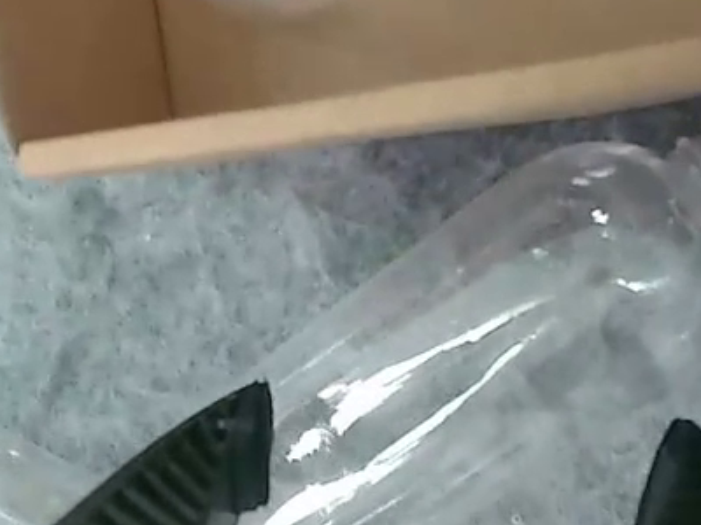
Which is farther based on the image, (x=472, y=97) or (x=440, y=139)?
(x=440, y=139)

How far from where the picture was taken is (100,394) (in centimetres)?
17.2

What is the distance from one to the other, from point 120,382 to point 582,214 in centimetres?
10.3

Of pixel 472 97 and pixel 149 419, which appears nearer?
pixel 472 97

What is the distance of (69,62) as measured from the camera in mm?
133

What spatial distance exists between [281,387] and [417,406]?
29 mm

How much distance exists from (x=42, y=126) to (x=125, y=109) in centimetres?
2.5

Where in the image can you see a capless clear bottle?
[523,324]

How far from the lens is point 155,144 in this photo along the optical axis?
3.84 inches

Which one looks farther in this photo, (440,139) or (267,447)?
(440,139)

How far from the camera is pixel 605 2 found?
14.5cm

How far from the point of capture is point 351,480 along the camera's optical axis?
6.48 inches

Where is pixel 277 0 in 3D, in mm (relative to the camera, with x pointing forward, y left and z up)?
(157, 14, 51)

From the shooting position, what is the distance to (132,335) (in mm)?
169

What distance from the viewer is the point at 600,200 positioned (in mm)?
150

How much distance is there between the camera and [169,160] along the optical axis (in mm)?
99

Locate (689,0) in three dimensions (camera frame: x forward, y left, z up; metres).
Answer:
(0.143, -0.060, 0.046)

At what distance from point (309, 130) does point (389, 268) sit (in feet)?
0.23
